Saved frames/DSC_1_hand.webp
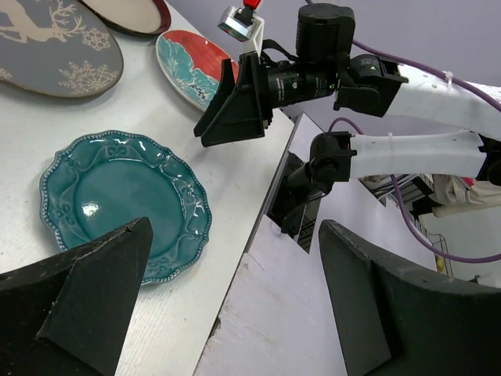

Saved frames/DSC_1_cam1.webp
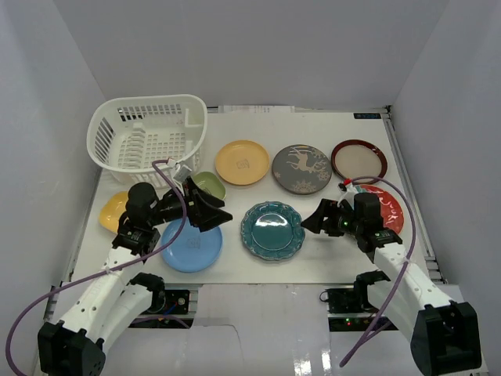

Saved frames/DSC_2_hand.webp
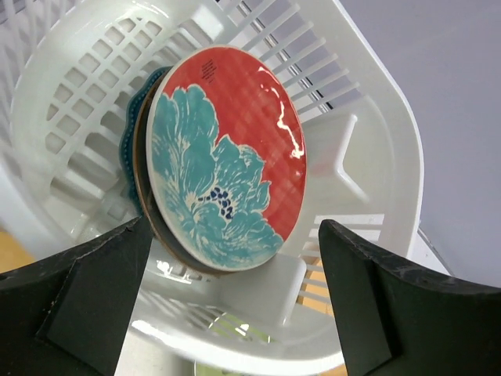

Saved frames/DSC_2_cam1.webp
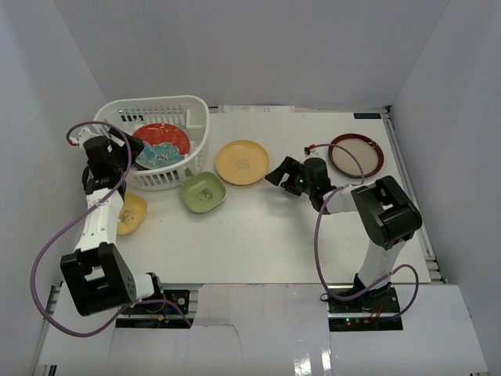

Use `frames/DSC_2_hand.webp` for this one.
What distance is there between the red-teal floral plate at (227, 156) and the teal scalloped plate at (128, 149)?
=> 0.094 m
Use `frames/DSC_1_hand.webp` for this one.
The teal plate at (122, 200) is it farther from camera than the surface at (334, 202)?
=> no
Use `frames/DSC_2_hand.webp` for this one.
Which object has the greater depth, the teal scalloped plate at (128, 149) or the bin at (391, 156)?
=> the bin
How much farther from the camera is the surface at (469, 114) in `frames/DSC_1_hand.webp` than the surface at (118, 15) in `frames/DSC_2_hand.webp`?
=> 0.088 m
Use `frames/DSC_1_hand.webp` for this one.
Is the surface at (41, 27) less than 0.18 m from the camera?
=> no
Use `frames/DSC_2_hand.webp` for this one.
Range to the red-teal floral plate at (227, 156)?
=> 0.302 m
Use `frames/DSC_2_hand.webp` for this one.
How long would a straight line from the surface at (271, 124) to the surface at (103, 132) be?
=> 0.172 m
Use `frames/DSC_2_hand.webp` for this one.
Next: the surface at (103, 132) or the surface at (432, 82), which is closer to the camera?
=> the surface at (103, 132)
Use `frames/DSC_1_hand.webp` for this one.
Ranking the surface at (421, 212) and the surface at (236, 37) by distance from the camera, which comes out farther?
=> the surface at (421, 212)
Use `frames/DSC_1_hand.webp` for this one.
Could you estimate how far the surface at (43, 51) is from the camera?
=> 0.409 m
